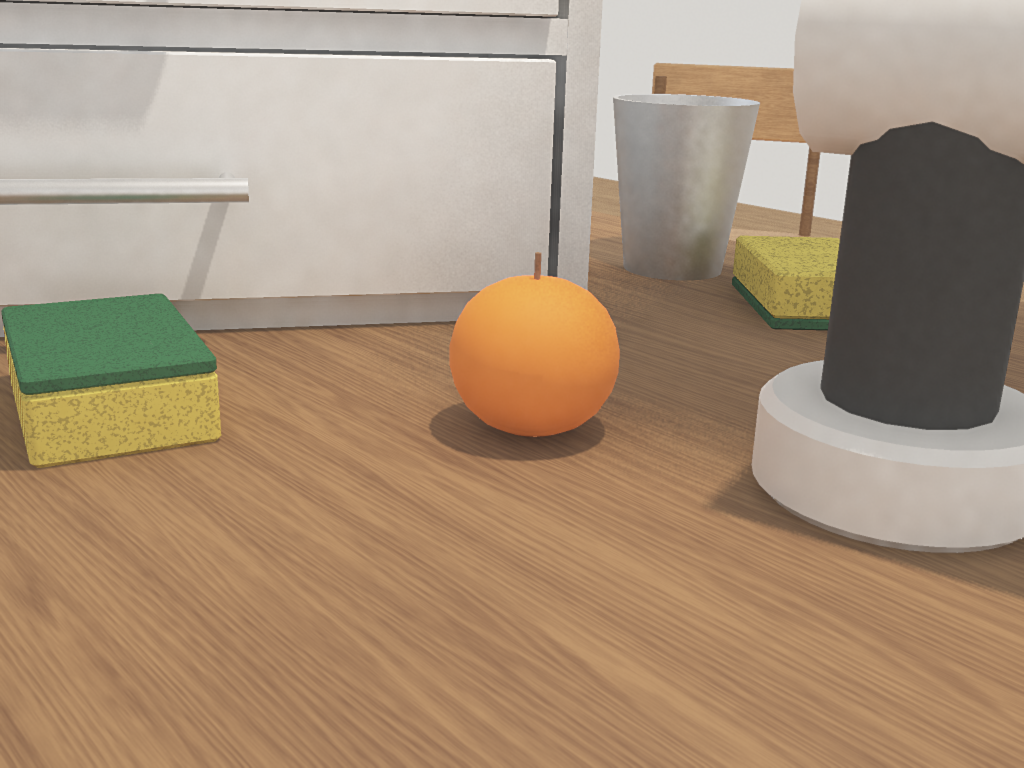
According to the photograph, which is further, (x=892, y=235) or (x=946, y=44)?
(x=892, y=235)

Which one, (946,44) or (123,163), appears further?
(123,163)

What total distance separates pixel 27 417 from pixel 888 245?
0.293 m

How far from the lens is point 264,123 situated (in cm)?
50.6

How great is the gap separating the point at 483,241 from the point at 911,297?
263 mm

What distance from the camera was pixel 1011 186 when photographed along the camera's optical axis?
1.039 ft

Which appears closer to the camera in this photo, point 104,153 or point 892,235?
point 892,235

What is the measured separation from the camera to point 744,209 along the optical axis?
18.610 ft

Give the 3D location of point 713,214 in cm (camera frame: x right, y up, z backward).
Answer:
(12.5, 10.5, -66.0)

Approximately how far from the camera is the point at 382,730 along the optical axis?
9.68 inches

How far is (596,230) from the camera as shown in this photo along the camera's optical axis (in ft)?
2.703

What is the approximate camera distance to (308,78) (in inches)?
19.82

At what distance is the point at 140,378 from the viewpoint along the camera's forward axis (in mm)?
383

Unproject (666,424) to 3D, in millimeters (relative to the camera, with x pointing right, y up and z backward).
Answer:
(63, -17, -436)

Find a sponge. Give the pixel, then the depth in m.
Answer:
(109, 378), 0.377 m

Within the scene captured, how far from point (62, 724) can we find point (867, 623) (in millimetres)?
209

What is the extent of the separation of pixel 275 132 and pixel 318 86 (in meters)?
0.030

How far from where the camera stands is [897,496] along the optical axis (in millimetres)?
329
